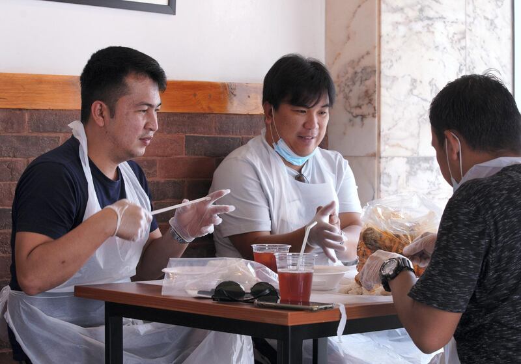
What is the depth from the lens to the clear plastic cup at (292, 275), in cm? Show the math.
Edges: (295, 252), (295, 304)
True size across the view ≈ 10.5 cm
Size in the image = 304 − 252 = 52 px
Focal length ≈ 1150 px
Depth = focal length × true size / size in the image = 1150 × 10.5 / 52 = 232.2 cm
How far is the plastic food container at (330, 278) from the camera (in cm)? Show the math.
Edges: (314, 270), (354, 269)
True size across the view ≈ 9.0 cm
Size in the image = √((354 − 314)² + (270 − 269)²) = 40 px
Depth = focal length × true size / size in the image = 1150 × 9.0 / 40 = 258.8 cm
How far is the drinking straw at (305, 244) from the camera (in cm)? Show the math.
Edges: (315, 221), (297, 269)
True size across the view ≈ 10.7 cm
Size in the image = √((315 − 297)² + (269 − 221)²) = 51 px
Depth = focal length × true size / size in the image = 1150 × 10.7 / 51 = 241.3 cm
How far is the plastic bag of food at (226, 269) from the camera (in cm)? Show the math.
Edges: (164, 277), (277, 277)
True size across the view ≈ 25.0 cm
Size in the image = 277 − 164 = 113 px
Depth = focal length × true size / size in the image = 1150 × 25.0 / 113 = 254.4 cm
